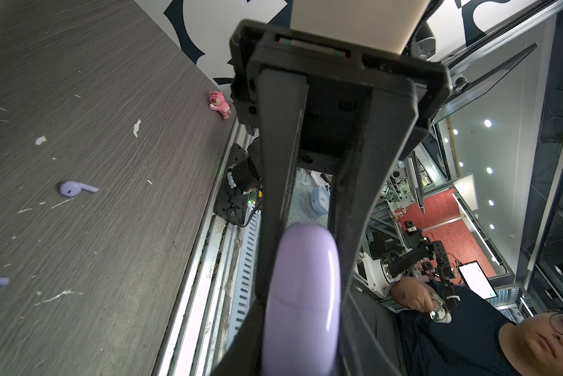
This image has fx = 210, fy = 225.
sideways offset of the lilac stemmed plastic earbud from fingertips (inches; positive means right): -10
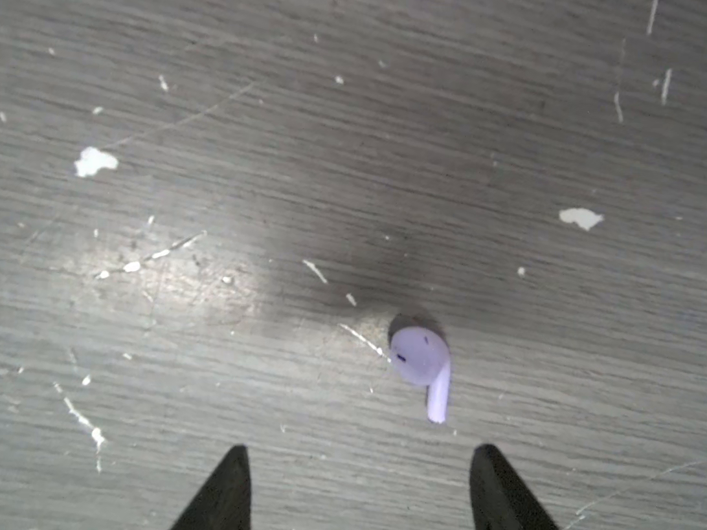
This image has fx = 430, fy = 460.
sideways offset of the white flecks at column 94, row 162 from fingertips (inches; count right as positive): -3
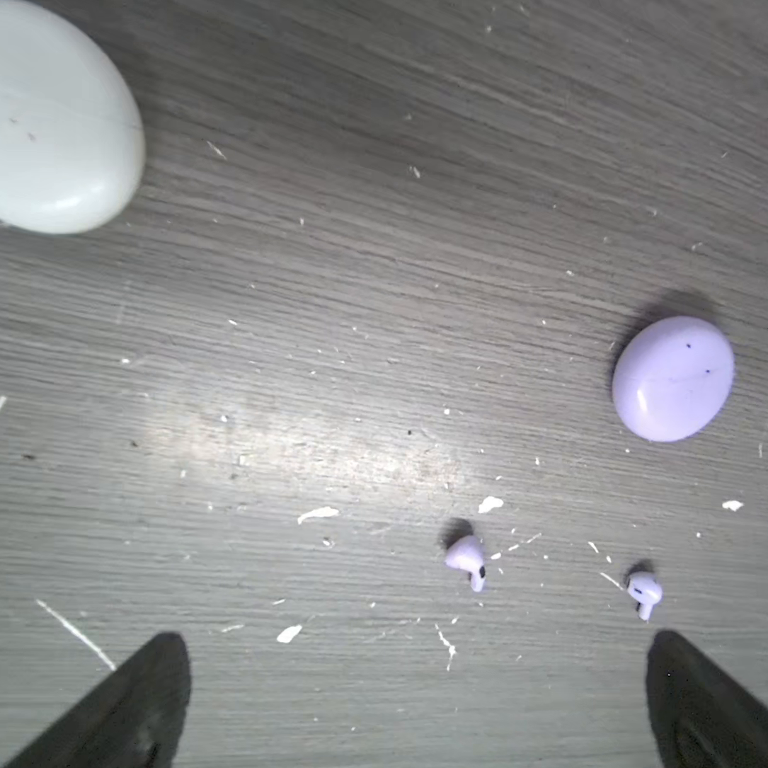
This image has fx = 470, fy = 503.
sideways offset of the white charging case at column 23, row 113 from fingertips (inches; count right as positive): -4
